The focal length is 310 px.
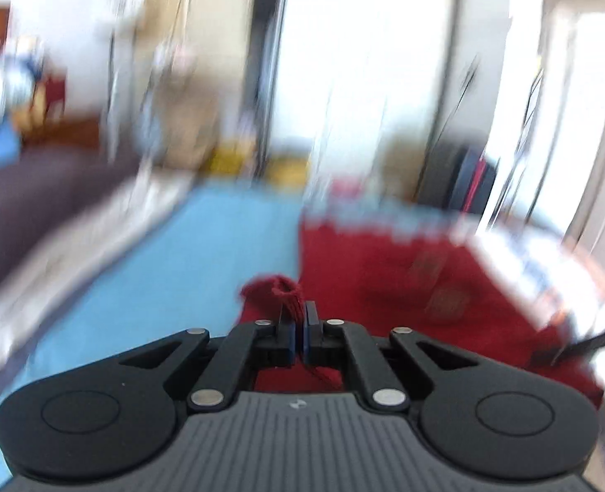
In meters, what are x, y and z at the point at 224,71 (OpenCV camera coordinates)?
(-0.475, -1.061, 1.634)

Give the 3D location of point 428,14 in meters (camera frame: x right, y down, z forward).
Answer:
(0.792, -1.424, 1.401)

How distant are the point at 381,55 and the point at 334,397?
195.7 centimetres

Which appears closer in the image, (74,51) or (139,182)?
(139,182)

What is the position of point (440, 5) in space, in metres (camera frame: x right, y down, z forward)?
(0.877, -1.499, 1.358)

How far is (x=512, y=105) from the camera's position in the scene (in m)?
1.12

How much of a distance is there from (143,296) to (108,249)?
0.13 m

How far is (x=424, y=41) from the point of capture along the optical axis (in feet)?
4.96

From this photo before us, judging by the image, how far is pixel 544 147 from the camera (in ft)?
6.53

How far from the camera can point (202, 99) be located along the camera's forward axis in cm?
170.7

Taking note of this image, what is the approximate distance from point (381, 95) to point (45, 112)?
178.5 cm

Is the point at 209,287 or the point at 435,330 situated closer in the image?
the point at 435,330

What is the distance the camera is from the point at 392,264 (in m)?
0.42

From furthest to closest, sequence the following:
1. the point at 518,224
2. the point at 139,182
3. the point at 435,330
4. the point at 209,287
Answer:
the point at 518,224
the point at 139,182
the point at 209,287
the point at 435,330

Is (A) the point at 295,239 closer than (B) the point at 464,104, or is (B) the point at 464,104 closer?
(A) the point at 295,239

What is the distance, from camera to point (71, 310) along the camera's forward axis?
29.0 cm

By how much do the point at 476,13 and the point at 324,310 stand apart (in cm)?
187.8

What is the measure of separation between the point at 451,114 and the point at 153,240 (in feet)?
5.87

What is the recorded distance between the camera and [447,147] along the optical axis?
1.26m

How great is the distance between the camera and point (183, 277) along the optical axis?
15.35 inches

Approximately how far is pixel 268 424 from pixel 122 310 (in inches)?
13.22

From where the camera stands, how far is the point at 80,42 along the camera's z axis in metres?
1.02

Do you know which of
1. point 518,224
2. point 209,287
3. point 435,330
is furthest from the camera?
point 518,224
